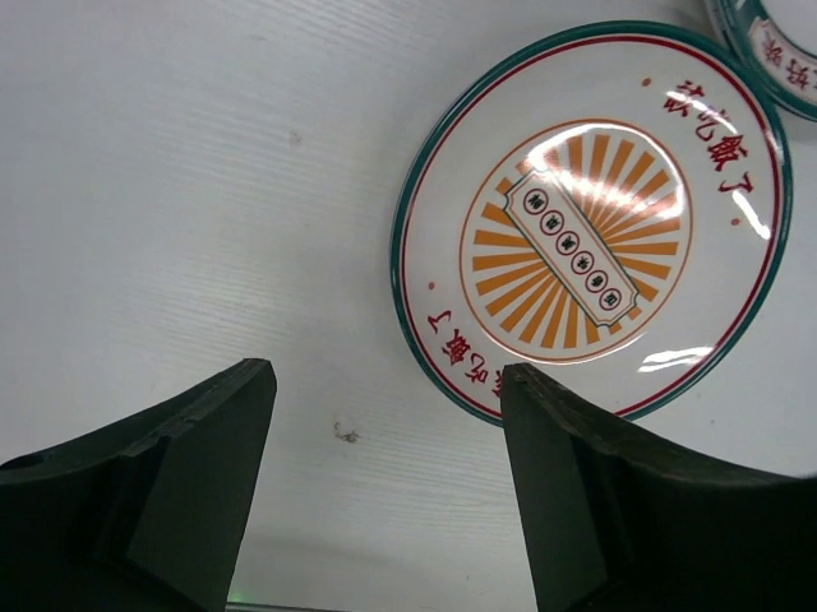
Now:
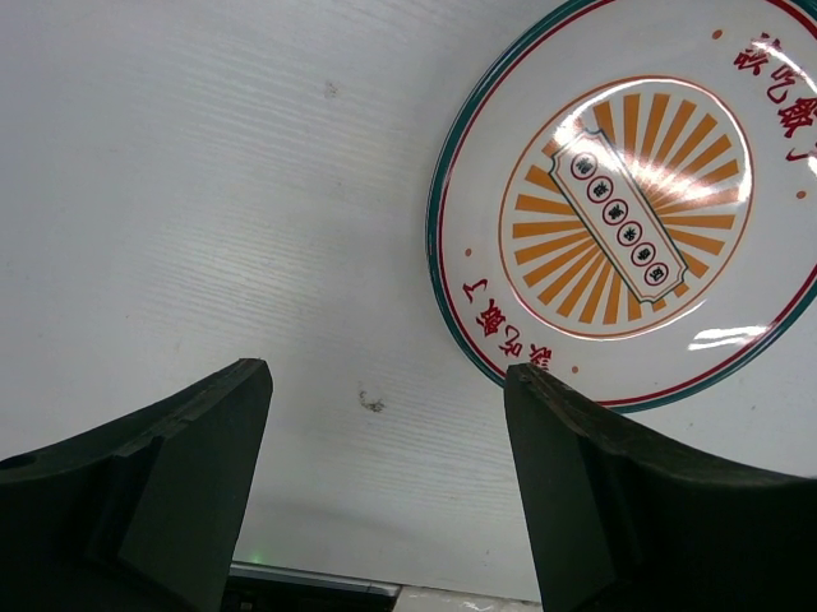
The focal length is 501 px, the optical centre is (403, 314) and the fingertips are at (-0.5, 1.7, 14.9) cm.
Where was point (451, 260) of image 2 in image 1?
[415, 293]
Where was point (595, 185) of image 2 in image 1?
[547, 219]
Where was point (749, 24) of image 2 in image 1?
[674, 73]
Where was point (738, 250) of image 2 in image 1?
[684, 274]
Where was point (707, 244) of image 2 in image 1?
[655, 269]
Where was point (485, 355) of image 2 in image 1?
[452, 383]
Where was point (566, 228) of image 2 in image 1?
[522, 260]
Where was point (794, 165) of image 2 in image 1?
[726, 195]
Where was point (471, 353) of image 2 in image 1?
[439, 382]
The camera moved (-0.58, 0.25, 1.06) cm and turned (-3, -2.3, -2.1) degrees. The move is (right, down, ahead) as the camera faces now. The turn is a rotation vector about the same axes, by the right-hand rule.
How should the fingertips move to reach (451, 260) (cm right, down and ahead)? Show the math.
In image 1: (415, 293)
Lens distortion: small
Without the rotation = (415, 293) rotated by (3, 2.3, 2.1) degrees = (436, 267)
Parallax in x = 436 - 451 = -15 px
Pixels from centre = 436 - 403 = 33 px
Depth = (focal length * move right - pixels from centre * move ahead) / parallax = (501 * (-0.58) - 33 * 1.06) / (-15) = (-290.58 - 34.98) / (-15) = -325.56 / (-15) = 21.7 cm
Right of the camera = (x - centre x) * depth / focal length = (451 - 403) * 21.7 / 501 = 2.1 cm
Down from the camera = (y - centre y) * depth / focal length = (260 - 314) * 21.7 / 501 = -2.3 cm
Offset = (right, down, depth) - fingertips = (2.1, -2.3, 21.7) - (-0.5, 1.7, 14.9) = (2.6, -4.0, 6.8) cm
Between the fingers? no
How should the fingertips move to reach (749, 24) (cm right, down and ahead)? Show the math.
In image 1: (674, 73)
Lens distortion: small
Without the rotation = (674, 73) rotated by (3, 2.3, 2.1) degrees = (718, 45)
Parallax in x = 718 - 749 = -31 px
Pixels from centre = 718 - 403 = 315 px
Depth = (focal length * move right - pixels from centre * move ahead) / parallax = (501 * (-0.58) - 315 * 1.06) / (-31) = (-290.58 - 333.9) / (-31) = -624.48 / (-31) = 20.1 cm
Right of the camera ~ 14.1 cm
Down from the camera ~ -11.8 cm
Offset = (right, down, depth) - fingertips = (14.1, -11.8, 20.1) - (-0.5, 1.7, 14.9) = (14.6, -13.5, 5.2) cm
Between the fingers? no
